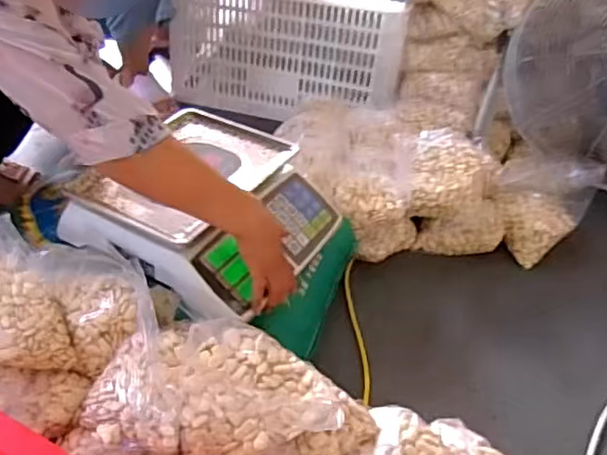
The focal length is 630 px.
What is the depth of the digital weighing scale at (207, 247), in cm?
102.1
